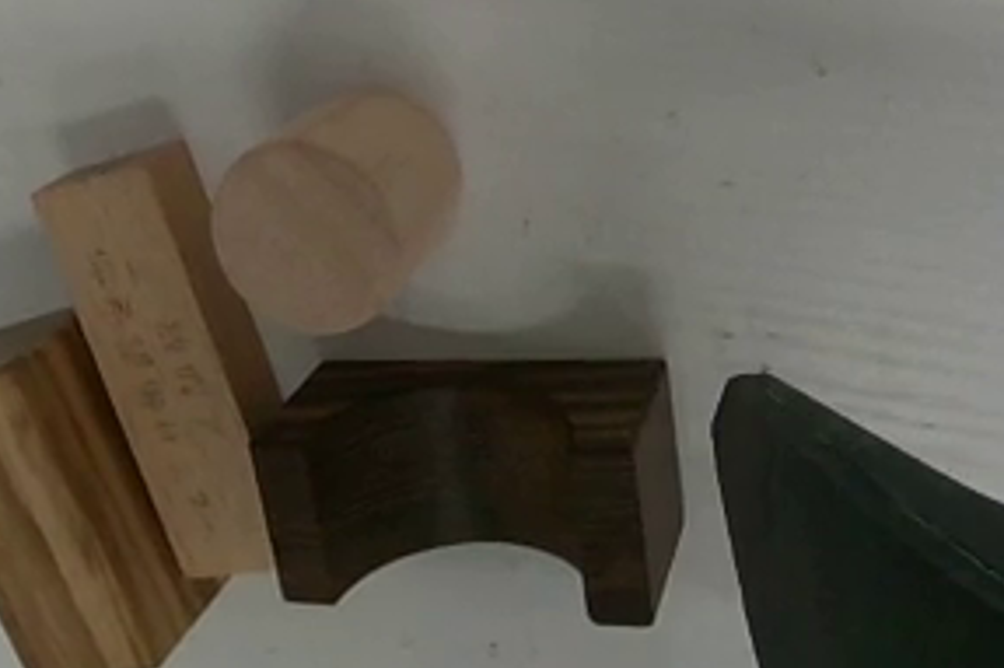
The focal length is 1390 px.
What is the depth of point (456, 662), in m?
0.249
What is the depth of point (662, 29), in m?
0.196
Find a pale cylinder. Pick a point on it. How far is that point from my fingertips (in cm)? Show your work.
Where the fingertips would meet: at (318, 409), depth ≈ 14.9 cm
Pale cylinder: at (334, 211), depth ≈ 19.2 cm
Ahead = object depth - fingertip depth = 19.2 - 14.9 = 4.3 cm
Right of the fingertips ≈ 0.1 cm
Down from the fingertips ≈ -2.2 cm
Distance = √(ahead² + right² + down²) = √(4.3² + 0.1² + (-2.2)²) = 4.8 cm
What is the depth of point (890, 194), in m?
0.193
